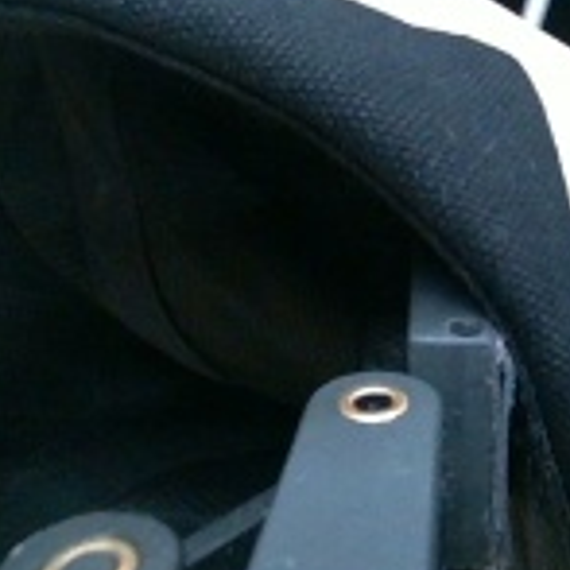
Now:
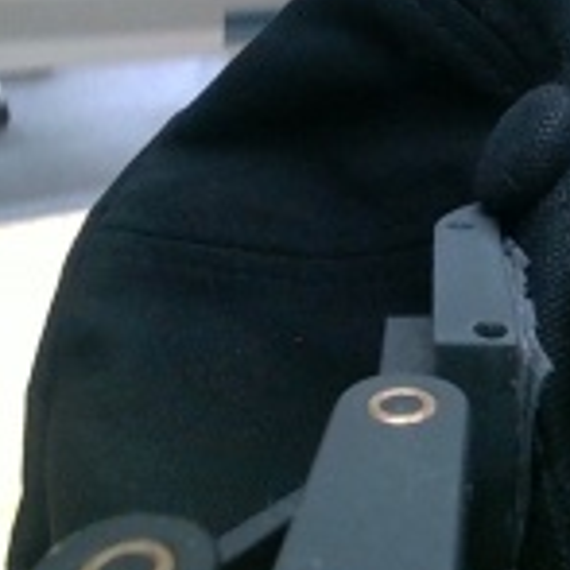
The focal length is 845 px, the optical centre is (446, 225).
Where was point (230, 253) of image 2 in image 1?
moved
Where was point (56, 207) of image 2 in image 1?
out of view
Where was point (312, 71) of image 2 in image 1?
moved
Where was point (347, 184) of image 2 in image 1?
moved
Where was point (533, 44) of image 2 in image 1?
moved
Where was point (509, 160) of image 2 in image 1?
moved
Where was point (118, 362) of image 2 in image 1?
moved
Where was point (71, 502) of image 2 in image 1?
moved
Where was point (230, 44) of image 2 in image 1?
out of view
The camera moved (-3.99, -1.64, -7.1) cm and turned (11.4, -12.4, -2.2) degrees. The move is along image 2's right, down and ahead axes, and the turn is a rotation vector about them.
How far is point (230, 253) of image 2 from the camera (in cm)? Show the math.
In image 1: it moved, so can't triangulate
Estimated depth: about 16.3 cm
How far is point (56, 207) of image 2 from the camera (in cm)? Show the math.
In image 1: out of view, so can't triangulate
Estimated depth: about 161.7 cm
